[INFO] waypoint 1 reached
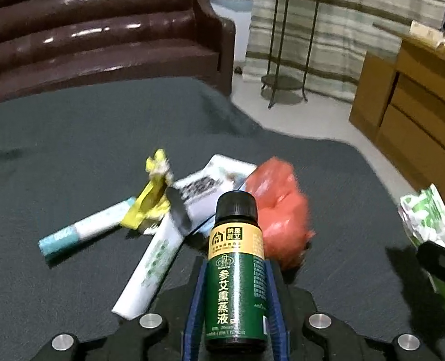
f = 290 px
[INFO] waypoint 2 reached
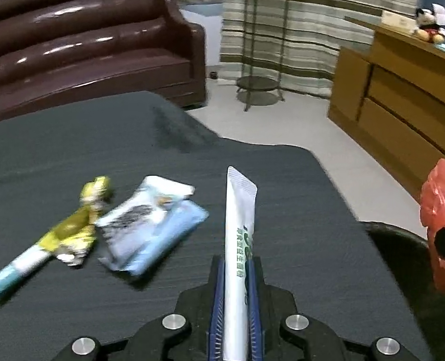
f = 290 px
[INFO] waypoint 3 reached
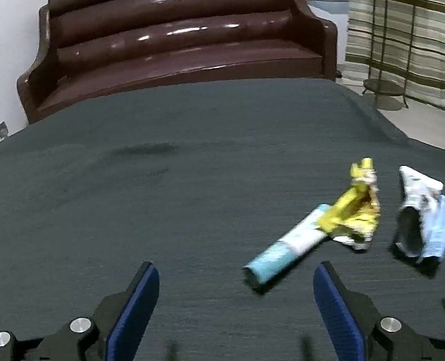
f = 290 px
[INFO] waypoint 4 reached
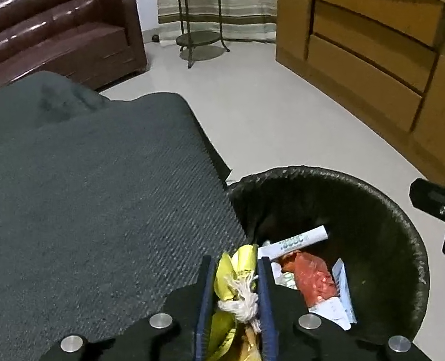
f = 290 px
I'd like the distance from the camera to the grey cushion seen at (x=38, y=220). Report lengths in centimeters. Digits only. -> 16.1
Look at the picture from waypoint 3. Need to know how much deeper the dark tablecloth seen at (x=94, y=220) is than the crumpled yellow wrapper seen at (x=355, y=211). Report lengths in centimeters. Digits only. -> 3.6
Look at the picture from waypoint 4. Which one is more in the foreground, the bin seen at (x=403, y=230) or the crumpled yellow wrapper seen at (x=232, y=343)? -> crumpled yellow wrapper
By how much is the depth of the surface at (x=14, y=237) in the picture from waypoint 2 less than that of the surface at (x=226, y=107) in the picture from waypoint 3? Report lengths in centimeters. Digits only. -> 20.2
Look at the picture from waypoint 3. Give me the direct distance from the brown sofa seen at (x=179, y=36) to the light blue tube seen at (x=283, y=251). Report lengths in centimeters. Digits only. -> 185.7
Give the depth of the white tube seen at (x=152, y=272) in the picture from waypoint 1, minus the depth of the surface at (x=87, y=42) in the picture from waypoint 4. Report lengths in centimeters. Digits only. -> -116.3
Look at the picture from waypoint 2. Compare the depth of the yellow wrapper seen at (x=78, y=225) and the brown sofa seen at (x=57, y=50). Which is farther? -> brown sofa
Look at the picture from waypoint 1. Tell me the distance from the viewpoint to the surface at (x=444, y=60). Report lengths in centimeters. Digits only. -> 85.9
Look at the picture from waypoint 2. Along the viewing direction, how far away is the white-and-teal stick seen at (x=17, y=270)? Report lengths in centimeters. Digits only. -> 16.7
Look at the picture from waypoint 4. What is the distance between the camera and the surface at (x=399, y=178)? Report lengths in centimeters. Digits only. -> 94.7
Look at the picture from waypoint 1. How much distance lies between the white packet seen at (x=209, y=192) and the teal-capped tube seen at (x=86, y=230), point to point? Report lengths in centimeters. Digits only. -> 9.5
